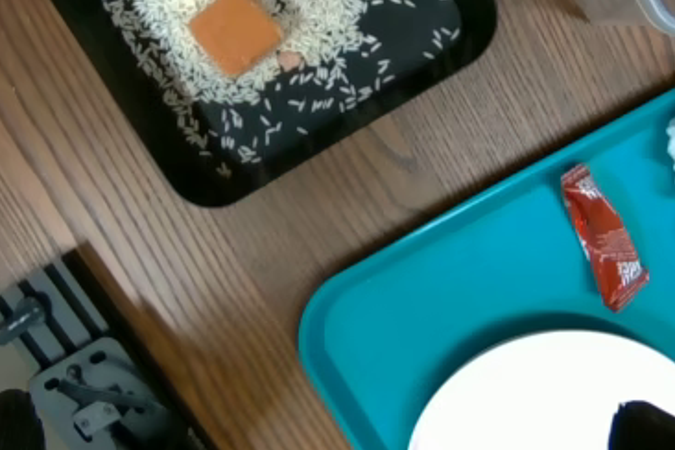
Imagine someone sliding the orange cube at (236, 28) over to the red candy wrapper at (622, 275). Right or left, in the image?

right

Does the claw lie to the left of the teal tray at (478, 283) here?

yes

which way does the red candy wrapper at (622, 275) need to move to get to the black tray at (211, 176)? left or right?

left

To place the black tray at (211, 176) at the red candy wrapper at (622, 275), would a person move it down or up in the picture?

down

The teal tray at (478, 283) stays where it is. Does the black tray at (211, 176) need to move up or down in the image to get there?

down

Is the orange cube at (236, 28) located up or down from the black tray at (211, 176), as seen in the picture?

up

